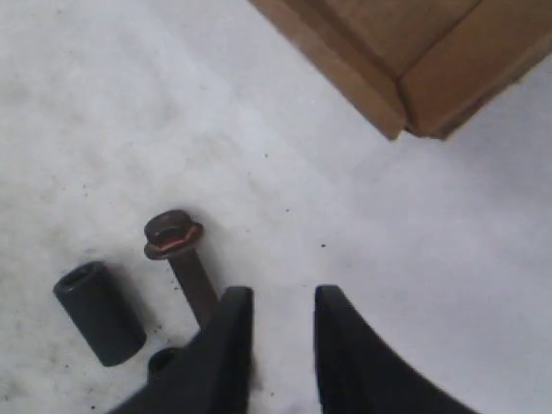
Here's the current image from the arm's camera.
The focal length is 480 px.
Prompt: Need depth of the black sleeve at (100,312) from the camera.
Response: The black sleeve at (100,312) sits about 16.8 cm away.

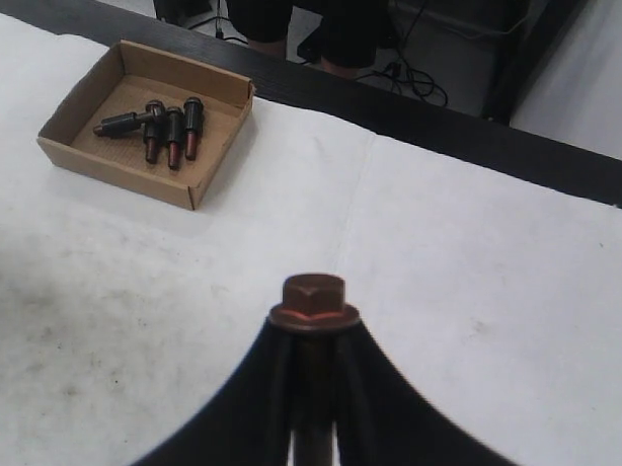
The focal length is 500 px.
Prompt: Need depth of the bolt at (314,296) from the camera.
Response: The bolt at (314,296) sits about 11.2 cm away.

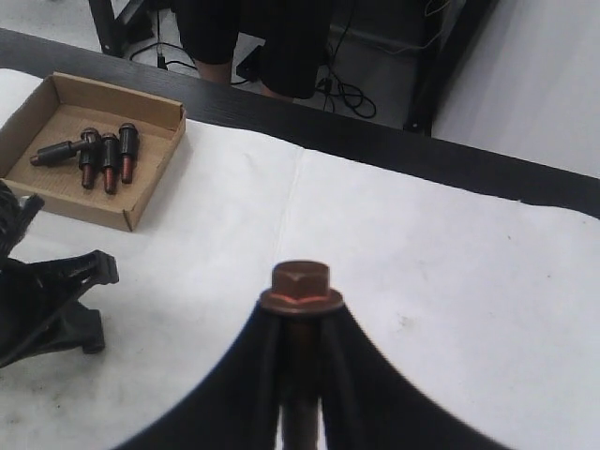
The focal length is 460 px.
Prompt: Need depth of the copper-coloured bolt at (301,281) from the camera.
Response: The copper-coloured bolt at (301,281) sits about 11.1 cm away.

